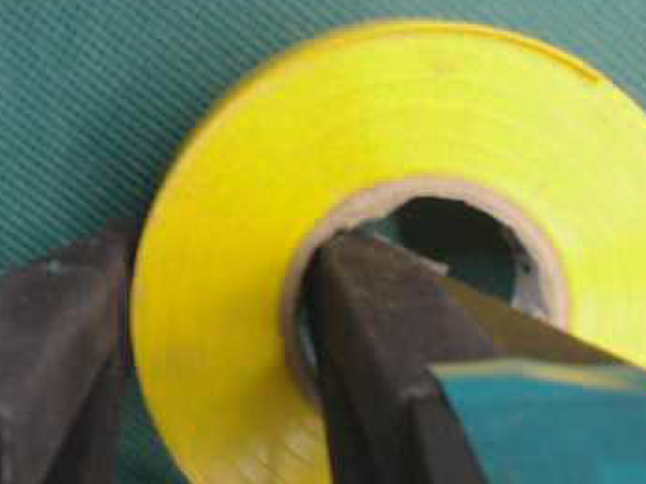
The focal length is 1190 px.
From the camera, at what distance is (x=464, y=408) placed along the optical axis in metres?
0.085

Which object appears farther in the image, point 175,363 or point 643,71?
point 643,71

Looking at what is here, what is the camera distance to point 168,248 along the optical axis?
13.4 centimetres

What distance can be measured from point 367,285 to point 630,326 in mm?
36

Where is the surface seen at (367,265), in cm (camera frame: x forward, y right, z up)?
(12.4, 0.5, -0.2)

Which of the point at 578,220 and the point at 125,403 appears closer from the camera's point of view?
the point at 578,220

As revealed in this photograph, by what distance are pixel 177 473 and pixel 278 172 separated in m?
0.058

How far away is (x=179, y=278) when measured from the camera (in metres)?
0.135

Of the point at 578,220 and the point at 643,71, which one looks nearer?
the point at 578,220

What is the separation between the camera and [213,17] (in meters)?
0.157

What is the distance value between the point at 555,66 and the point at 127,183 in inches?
2.40

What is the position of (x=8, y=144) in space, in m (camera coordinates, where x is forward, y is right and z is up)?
(0.157, -0.042, 0.013)

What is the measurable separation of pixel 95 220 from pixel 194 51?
2.7 centimetres

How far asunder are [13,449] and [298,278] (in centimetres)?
5.7

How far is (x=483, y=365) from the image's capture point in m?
0.092

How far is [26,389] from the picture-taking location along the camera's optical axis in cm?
8.8

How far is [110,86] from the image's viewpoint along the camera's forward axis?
0.157m

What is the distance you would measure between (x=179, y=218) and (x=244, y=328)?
0.015 metres

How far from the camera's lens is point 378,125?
0.131m

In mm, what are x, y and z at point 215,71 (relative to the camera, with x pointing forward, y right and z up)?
(158, -14, 23)

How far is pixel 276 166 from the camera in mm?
132
